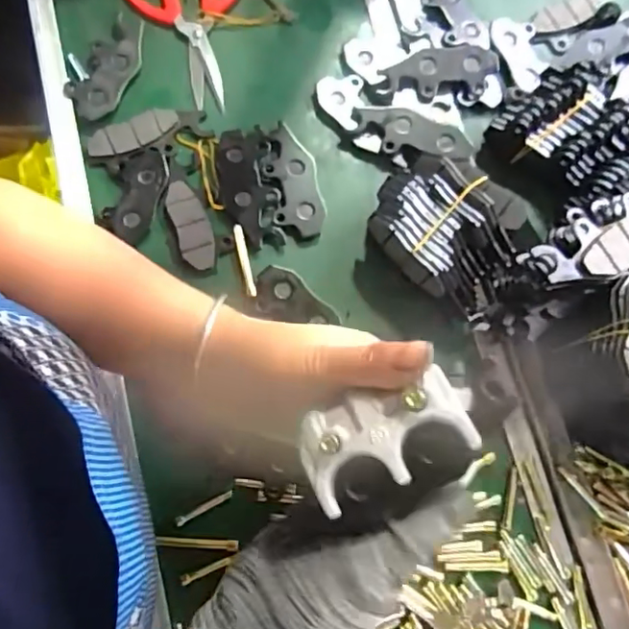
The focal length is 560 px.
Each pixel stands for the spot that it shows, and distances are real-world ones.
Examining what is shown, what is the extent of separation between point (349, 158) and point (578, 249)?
18.2 centimetres

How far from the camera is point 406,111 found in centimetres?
45.0

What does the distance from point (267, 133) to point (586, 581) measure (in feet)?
1.28

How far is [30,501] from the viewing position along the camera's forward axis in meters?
0.19

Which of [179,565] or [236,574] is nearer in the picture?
[236,574]

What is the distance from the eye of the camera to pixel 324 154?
1.469 ft

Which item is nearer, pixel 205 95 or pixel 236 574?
pixel 236 574

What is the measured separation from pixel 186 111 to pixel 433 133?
192 mm

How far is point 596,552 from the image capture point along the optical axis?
38.6 centimetres

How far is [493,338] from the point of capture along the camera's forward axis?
39.9cm

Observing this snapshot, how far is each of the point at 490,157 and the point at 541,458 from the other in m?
0.23

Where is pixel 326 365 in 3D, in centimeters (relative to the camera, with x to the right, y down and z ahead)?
(0.4, 2.4, 25.4)

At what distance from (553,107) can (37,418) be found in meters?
0.41

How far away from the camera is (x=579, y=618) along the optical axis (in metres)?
0.38

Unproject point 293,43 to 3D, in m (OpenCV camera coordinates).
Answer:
(-0.020, -0.223, 0.473)

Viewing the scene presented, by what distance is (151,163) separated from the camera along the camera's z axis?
1.405 ft

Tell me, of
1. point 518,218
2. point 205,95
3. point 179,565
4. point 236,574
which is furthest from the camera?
point 205,95

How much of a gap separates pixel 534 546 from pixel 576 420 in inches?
3.58

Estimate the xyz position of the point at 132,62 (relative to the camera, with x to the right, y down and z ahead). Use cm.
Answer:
(-14.5, -19.6, 43.9)

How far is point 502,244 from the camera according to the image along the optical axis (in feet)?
1.31

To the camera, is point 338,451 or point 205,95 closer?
point 338,451

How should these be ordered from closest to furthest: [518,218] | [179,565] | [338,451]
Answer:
1. [338,451]
2. [179,565]
3. [518,218]

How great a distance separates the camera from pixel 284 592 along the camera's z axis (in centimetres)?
24.2
